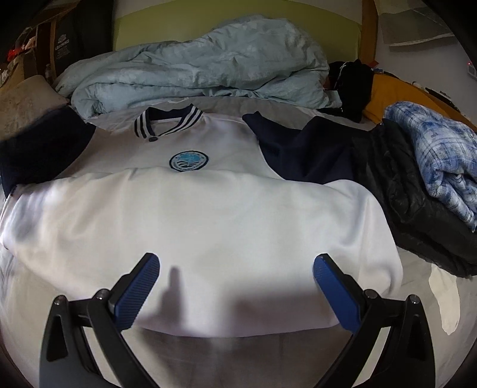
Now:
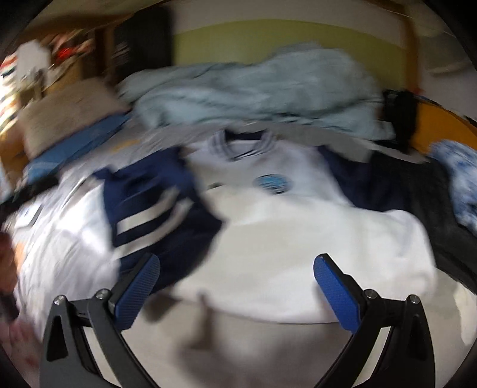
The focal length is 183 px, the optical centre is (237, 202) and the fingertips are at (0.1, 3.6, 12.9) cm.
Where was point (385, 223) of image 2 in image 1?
[326, 198]
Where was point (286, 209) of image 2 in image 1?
[190, 189]
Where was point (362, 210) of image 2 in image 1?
[293, 183]
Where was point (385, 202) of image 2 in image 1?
[327, 172]
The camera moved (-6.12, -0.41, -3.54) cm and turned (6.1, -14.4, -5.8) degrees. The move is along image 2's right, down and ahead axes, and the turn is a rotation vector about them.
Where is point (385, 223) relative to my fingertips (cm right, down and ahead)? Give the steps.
Match in image 1: (326, 198)
Lens distortion: too large to triangulate
Estimated depth: about 16.5 cm
Right of the camera: about 17.9 cm
Down from the camera: about 2.6 cm
From the fingertips = (right, down, depth) - fingertips = (17.9, 2.6, 16.5) - (0.1, 3.6, 12.9) = (17.8, -1.0, 3.6) cm
Would the fingertips close on that exact spot? no
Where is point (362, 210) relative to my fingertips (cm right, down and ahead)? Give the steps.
Match in image 1: (293, 183)
Lens distortion: too large to triangulate
Estimated depth: about 19.2 cm
Right of the camera: about 15.8 cm
Down from the camera: about 1.0 cm
From the fingertips = (right, down, depth) - fingertips = (15.8, 1.0, 19.2) - (0.1, 3.6, 12.9) = (15.7, -2.6, 6.3) cm
Would the fingertips close on that exact spot? no
